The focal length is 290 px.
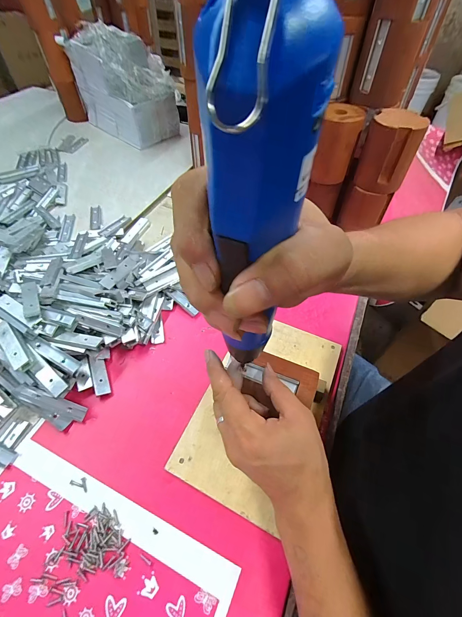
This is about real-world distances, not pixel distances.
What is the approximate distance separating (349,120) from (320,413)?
432 mm

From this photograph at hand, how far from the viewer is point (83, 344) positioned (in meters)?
0.37

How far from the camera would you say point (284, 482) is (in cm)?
22.4

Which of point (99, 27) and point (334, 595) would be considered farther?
point (99, 27)

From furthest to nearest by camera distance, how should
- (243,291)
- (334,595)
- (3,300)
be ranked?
1. (3,300)
2. (334,595)
3. (243,291)

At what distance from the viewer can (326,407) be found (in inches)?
14.53

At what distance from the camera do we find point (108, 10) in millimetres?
1062

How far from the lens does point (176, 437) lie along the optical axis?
0.35 metres

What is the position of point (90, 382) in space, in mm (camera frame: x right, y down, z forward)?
(-185, 98, 378)

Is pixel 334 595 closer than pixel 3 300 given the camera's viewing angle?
Yes

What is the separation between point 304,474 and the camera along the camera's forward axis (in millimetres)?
225

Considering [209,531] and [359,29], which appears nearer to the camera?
[209,531]

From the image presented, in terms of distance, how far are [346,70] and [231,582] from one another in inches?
28.41

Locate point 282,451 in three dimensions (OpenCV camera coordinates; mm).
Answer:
(41, 113, 226)

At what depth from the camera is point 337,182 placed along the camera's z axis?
19.96 inches

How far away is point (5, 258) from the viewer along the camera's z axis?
1.613ft

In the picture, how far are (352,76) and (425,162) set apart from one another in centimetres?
60.0

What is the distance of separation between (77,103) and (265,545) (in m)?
1.15

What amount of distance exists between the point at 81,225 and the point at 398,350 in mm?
1100

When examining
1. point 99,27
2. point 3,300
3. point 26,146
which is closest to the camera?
point 3,300

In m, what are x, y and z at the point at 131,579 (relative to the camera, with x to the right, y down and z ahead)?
(-0.094, 0.257, 0.272)

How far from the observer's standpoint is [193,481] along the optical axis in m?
0.32

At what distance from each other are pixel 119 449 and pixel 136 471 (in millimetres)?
34
